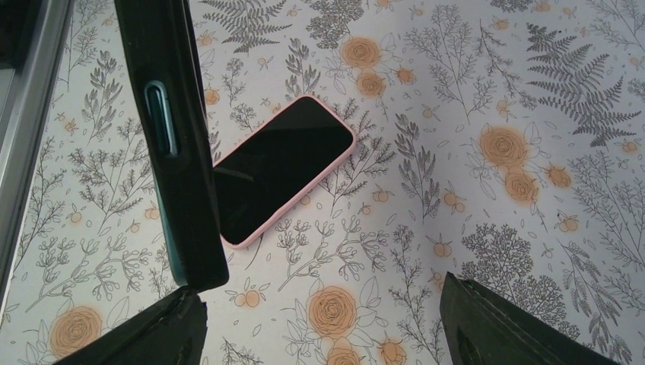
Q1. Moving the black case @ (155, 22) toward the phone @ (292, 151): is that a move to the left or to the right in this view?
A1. right

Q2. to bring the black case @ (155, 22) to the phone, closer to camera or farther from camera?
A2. farther

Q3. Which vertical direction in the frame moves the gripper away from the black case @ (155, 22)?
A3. down

